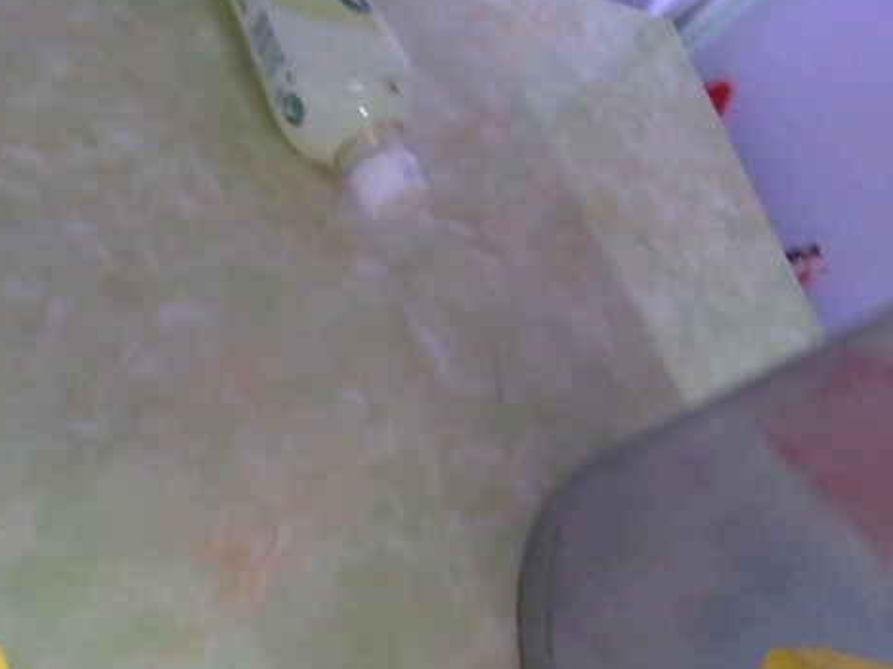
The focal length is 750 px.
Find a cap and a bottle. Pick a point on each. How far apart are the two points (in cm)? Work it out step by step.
Cap: at (387, 182), depth ≈ 31.9 cm
Bottle: at (327, 58), depth ≈ 30.2 cm
Offset in the image plane ≈ 5.2 cm
Depth offset = 31.9 - 30.2 = 1.7 cm
Straight-line distance = √(offset in the image plane² + depth offset²) = √(5.2² + 1.7²) = 5.5 cm
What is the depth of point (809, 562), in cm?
22.1
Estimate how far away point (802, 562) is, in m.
0.223
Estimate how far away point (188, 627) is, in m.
0.247
